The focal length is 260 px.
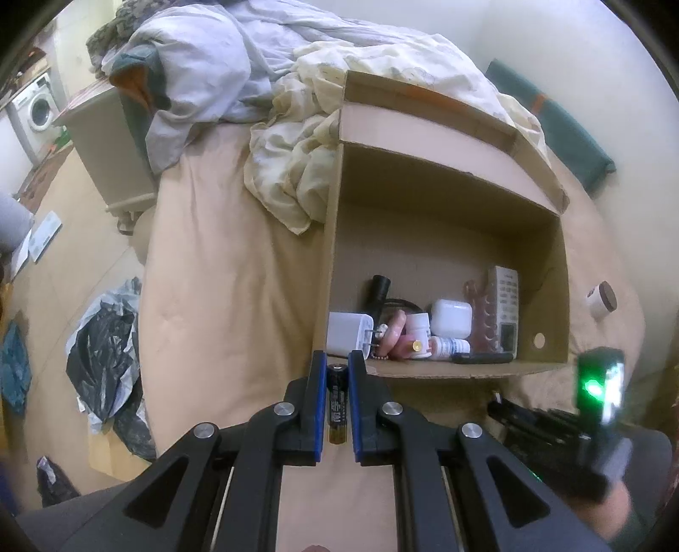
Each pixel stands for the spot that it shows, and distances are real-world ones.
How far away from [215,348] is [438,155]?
0.293 metres

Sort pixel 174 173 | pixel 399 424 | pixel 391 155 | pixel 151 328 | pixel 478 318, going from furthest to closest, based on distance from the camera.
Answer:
pixel 174 173
pixel 478 318
pixel 151 328
pixel 391 155
pixel 399 424

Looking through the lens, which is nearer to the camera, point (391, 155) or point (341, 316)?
point (391, 155)

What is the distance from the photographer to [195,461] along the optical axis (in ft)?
0.159

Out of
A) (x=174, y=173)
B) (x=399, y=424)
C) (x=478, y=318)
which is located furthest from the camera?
(x=174, y=173)

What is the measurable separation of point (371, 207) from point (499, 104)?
35.6 centimetres

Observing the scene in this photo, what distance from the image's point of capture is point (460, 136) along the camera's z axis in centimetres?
29.3

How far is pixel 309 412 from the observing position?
0.252 ft

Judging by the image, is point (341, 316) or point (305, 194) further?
point (305, 194)

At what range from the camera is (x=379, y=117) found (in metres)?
0.266

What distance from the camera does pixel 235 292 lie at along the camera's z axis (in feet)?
0.885

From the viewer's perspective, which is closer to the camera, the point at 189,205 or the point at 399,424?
the point at 399,424

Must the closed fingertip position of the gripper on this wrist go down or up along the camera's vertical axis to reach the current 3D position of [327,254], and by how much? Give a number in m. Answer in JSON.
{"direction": "up", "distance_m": 0.060}

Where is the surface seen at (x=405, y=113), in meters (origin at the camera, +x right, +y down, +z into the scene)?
(0.099, -0.252, 0.306)

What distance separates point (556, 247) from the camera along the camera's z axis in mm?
238

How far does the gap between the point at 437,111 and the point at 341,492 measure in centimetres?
49.3

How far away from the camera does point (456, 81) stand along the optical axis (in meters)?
0.300

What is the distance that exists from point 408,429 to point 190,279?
11.08 inches

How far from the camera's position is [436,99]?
0.289 meters

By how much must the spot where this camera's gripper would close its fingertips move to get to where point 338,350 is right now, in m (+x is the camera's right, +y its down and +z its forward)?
(0.002, 0.021, 0.104)

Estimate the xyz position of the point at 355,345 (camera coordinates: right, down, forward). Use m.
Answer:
(0.017, 0.050, 0.228)

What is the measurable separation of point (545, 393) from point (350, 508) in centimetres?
31.4

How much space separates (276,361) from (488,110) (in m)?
0.493

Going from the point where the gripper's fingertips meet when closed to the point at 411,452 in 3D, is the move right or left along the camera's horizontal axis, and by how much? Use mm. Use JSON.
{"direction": "right", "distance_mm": 19}

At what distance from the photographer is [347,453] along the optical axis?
217 millimetres

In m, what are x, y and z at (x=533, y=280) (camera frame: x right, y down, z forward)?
(0.265, -0.011, 0.279)

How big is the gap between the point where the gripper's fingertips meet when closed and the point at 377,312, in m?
0.141
